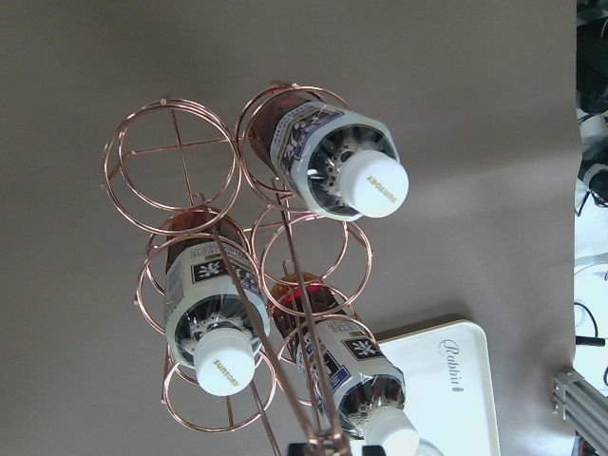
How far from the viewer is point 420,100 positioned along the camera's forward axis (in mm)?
513

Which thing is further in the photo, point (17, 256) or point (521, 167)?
point (521, 167)

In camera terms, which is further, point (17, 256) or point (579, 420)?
point (579, 420)

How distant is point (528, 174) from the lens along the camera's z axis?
0.55 m

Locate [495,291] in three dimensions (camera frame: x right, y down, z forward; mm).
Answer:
(257, 81, 594)

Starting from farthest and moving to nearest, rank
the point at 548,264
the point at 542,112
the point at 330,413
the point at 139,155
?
the point at 548,264 > the point at 542,112 > the point at 139,155 > the point at 330,413

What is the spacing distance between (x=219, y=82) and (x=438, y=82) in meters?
0.25

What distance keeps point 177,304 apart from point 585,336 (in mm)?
718

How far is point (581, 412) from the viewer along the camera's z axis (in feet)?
1.98

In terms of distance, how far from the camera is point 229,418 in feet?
1.90

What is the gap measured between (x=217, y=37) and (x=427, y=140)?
26.5cm

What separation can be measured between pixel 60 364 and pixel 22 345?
5.0cm

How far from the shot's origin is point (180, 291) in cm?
30.1

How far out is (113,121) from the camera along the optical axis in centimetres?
48.3

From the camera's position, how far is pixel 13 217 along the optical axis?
50.0 cm

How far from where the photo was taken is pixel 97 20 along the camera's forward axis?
45.5cm

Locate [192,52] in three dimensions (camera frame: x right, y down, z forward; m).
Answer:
(-0.120, -0.191, 0.473)

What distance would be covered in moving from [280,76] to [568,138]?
1.184ft

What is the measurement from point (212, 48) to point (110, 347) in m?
0.38

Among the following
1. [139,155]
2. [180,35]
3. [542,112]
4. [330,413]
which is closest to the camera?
[330,413]

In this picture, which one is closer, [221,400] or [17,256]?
[17,256]

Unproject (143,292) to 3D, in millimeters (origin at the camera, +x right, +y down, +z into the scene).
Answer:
(-197, 75, 542)

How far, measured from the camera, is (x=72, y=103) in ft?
1.55
